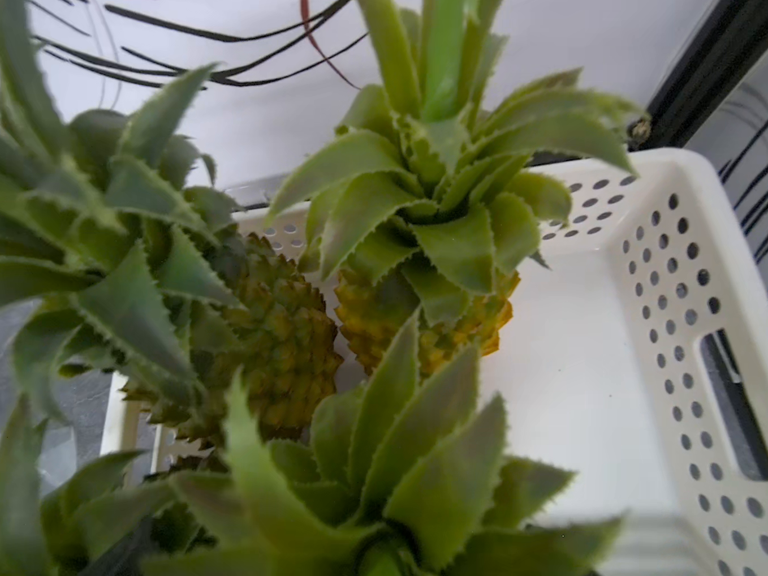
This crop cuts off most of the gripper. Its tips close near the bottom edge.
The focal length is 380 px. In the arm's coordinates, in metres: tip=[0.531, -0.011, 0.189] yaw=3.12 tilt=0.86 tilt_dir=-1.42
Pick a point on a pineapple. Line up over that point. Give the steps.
Pineapple: pixel (426, 210)
Where the gripper would land: (392, 512)
Error right in the image ≈ 0.028 m
Error up in the image ≈ 0.089 m
Image right, in the arm's axes = (cos(yaw), sin(yaw)) = (cos(3.12), sin(3.12)) = (-1.000, 0.022)
Image up, in the arm's axes = (-sin(yaw), cos(yaw)) = (-0.022, -1.000)
Move = error right × image right + error up × image up = 0.028 × (-1.000, 0.022) + 0.089 × (-0.022, -1.000) = (-0.030, -0.088) m
Target = tip + move = (0.531, -0.011) + (-0.030, -0.088) = (0.501, -0.099) m
Length of the move = √((-0.030)² + (-0.088)²) = 0.093 m
Lined up already (within 0.02 m)? 0.093 ≥ 0.02, so no
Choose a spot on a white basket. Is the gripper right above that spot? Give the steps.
White basket: pixel (740, 559)
Where the gripper would land: (392, 512)
Error right in the image ≈ 0.172 m
Error up in the image ≈ -0.016 m
Image right, in the arm's axes = (cos(yaw), sin(yaw)) = (cos(3.12), sin(3.12)) = (-1.000, 0.022)
Image up, in the arm's axes = (-sin(yaw), cos(yaw)) = (-0.022, -1.000)
Move = error right × image right + error up × image up = 0.172 × (-1.000, 0.022) + (-0.016) × (-0.022, -1.000) = (-0.172, 0.020) m
Target = tip + move = (0.531, -0.011) + (-0.172, 0.020) = (0.359, 0.009) m
Length of the move = √((-0.172)² + 0.020²) = 0.173 m
Lined up (within 0.02 m)? 0.173 ≥ 0.02, so no
